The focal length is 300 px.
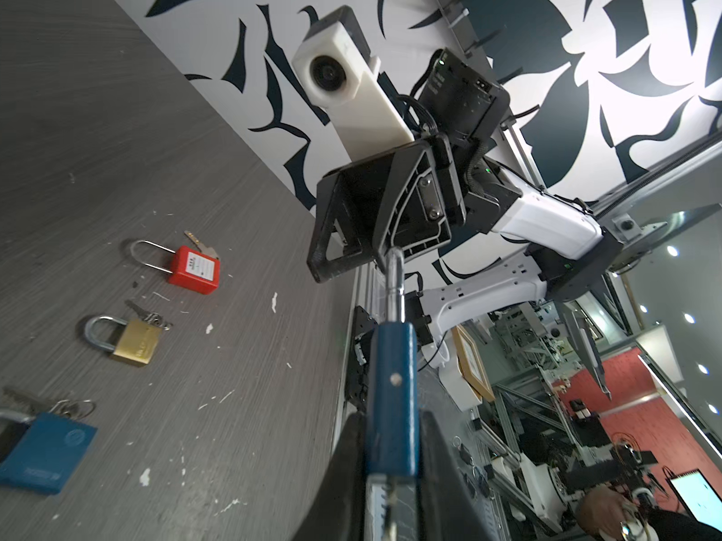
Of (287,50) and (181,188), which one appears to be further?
(287,50)

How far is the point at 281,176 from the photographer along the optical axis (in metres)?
0.721

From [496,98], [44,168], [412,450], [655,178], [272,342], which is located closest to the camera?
[412,450]

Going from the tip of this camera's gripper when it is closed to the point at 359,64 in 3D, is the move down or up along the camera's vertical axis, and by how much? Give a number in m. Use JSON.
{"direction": "up", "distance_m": 0.158}

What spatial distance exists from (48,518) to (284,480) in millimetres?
185

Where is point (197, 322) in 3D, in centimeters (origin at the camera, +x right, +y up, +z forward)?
(-17.9, -5.3, 35.5)

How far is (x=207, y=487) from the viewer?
11.36 inches

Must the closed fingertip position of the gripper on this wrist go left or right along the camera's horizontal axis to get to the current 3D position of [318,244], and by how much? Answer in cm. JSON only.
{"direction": "left", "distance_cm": 3.1}

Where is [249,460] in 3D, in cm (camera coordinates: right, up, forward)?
(-11.1, -18.1, 32.6)

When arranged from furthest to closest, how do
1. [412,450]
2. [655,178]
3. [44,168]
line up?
[655,178]
[44,168]
[412,450]

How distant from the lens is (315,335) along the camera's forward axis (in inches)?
19.77

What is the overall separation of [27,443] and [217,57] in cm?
62.6

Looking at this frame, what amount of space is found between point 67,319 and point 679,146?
3.497 ft

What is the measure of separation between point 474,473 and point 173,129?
861 mm

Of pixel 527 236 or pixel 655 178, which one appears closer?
pixel 527 236

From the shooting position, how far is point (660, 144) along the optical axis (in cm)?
61.5

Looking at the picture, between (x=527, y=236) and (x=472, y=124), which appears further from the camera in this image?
(x=527, y=236)

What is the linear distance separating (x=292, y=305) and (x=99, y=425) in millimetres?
262

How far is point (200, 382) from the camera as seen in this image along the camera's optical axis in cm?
32.8

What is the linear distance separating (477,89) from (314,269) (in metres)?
0.187

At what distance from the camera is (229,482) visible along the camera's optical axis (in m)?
0.304

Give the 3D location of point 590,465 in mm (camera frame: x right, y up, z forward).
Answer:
(671, -531, 842)

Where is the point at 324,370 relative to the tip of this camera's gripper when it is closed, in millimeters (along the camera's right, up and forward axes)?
(-61, -96, 383)

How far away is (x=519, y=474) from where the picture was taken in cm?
88.6

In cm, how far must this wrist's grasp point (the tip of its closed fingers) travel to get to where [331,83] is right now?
17.3

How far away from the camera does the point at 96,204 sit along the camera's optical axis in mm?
333

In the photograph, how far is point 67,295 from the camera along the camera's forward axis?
27.8 centimetres
